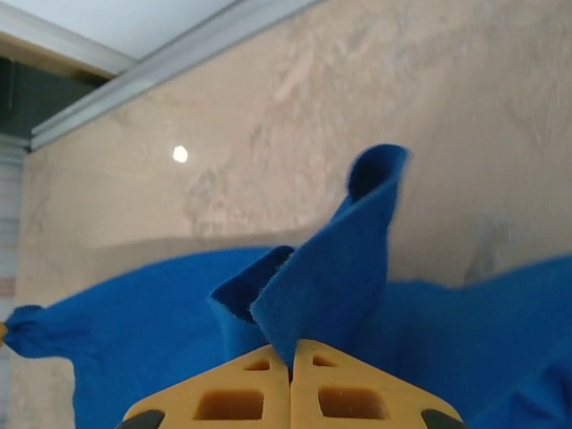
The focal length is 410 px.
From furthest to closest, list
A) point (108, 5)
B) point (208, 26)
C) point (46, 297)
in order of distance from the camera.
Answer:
point (46, 297)
point (108, 5)
point (208, 26)

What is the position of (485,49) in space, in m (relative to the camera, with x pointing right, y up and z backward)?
(0.120, 0.099, -0.246)

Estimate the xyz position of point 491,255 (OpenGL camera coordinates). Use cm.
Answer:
(11.7, -2.3, -23.3)

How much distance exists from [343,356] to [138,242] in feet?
1.386

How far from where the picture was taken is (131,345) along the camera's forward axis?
44.0 centimetres

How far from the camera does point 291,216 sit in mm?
329

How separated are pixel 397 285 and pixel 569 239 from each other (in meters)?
0.097

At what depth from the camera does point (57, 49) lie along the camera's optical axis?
0.581 metres

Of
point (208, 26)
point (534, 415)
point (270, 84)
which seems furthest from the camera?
point (208, 26)

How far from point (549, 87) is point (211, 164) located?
0.913ft

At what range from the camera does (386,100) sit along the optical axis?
11.21 inches

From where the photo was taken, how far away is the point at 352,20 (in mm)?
310

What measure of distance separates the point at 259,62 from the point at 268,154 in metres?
0.088

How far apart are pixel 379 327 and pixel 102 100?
50.4 cm

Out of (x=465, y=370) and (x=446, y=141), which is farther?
(x=446, y=141)

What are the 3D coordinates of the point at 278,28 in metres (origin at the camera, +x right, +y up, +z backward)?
(-0.006, 0.162, -0.358)

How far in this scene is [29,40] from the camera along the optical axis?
0.556 metres

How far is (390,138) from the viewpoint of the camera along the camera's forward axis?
28.0cm

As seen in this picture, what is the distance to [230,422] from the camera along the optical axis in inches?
2.42

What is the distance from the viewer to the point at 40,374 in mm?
596

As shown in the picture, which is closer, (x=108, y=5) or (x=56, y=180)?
(x=108, y=5)

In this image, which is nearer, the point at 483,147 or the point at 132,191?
the point at 483,147

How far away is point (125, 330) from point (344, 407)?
1.369 feet
